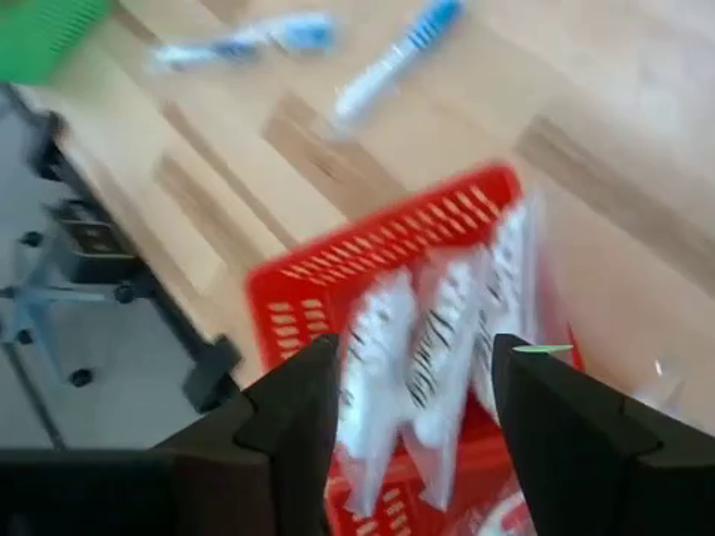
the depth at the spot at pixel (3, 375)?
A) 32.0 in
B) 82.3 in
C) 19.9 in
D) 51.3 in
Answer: B
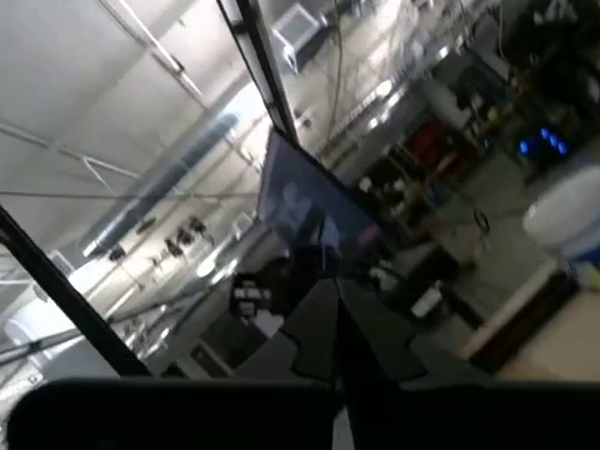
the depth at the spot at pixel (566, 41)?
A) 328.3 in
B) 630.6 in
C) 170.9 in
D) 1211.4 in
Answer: C
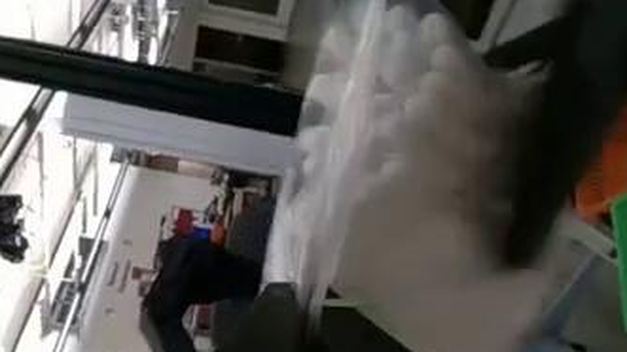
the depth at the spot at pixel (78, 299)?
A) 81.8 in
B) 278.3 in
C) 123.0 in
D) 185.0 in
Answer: D
